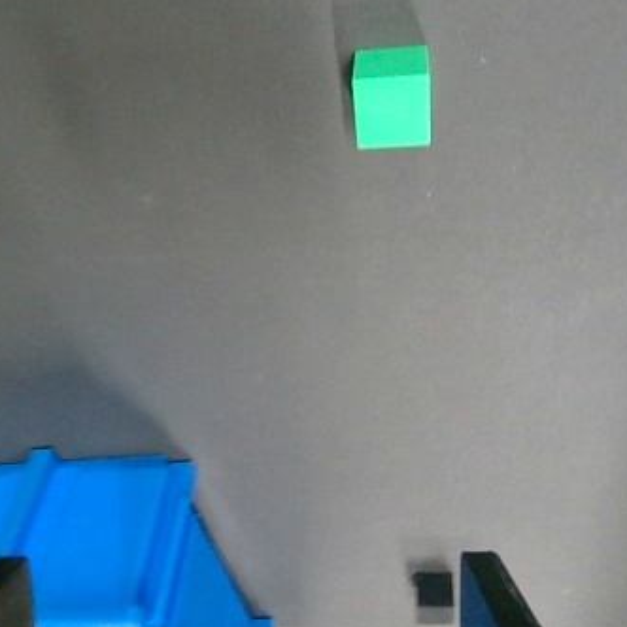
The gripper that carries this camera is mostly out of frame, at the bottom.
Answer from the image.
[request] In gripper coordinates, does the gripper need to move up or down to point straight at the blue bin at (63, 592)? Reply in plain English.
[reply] In the tool frame, the vertical direction toward the blue bin at (63, 592) is down.
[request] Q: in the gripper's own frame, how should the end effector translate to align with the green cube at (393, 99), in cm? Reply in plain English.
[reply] To line the gripper up with the green cube at (393, 99), it should move 5.6 centimeters right and 15.1 centimeters up.
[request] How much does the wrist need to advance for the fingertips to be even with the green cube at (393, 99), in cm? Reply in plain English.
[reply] The axial distance from the jaws to the green cube at (393, 99) is 18.6 centimeters.
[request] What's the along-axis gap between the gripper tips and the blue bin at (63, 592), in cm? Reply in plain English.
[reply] The forward offset of the blue bin at (63, 592) from the gripper's fingertips along the gripper's axis is 33.0 centimeters.
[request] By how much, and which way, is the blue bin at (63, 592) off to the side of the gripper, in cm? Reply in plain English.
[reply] The left-right offset of the blue bin at (63, 592) with respect to the end effector is 15.1 centimeters left.
